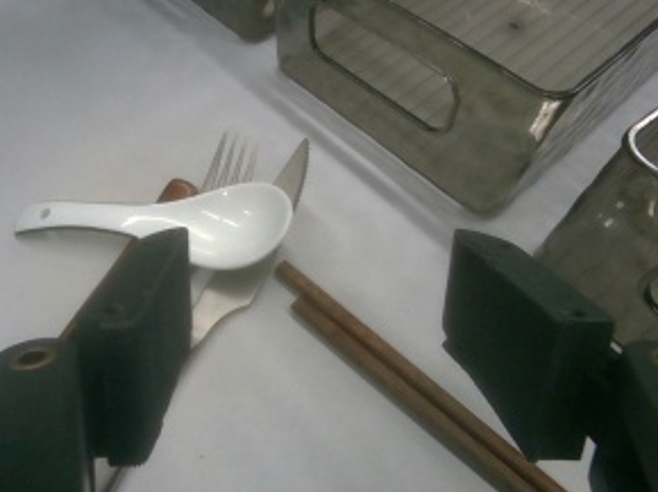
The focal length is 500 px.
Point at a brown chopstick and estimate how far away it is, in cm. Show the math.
Pixel: (516, 477)
Endpoints: (404, 408), (428, 379)
Apparent size = sqrt((428 - 404)**2 + (408 - 379)**2) = 38 px
True size ~ 1.4 cm
Depth = focal length * true size / apparent size = 500 * 1.4 / 38 = 18.4 cm
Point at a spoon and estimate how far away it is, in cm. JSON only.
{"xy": [237, 218], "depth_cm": 21.2}
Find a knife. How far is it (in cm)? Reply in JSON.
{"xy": [232, 286], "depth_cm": 21.2}
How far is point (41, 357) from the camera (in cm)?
6.7
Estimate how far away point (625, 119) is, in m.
0.26
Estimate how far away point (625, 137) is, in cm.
14.9
